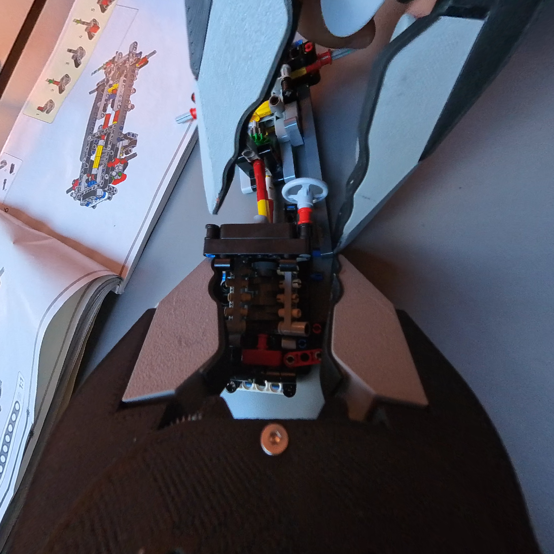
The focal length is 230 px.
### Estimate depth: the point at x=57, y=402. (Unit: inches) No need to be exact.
7 inches

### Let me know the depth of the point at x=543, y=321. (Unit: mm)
127 millimetres

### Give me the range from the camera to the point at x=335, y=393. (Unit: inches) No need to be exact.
3 inches

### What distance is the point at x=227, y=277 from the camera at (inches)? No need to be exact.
5 inches

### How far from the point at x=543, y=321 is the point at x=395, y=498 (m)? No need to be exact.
0.15 metres

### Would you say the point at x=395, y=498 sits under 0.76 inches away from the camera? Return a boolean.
False

